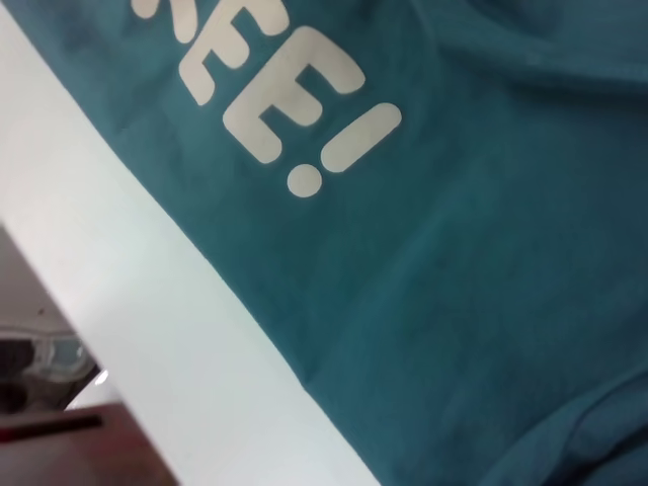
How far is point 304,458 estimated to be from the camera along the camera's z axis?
0.247 m

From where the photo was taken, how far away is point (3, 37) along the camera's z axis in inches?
13.08

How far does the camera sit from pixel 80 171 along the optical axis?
0.994ft

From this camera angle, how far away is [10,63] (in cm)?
32.8

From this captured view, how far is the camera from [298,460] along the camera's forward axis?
24.8 centimetres
